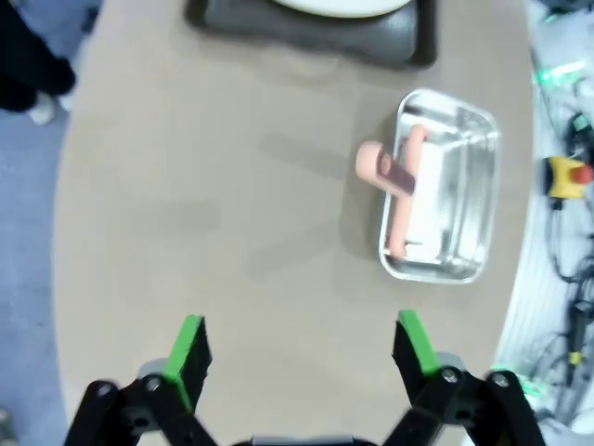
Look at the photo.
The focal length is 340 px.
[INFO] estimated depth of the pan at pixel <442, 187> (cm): 37
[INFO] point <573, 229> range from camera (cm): 57
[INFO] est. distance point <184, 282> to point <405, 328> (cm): 27
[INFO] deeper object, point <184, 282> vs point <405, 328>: point <184, 282>
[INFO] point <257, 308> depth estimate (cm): 35
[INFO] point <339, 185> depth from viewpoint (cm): 35
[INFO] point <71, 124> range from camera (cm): 31
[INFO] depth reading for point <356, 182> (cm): 36
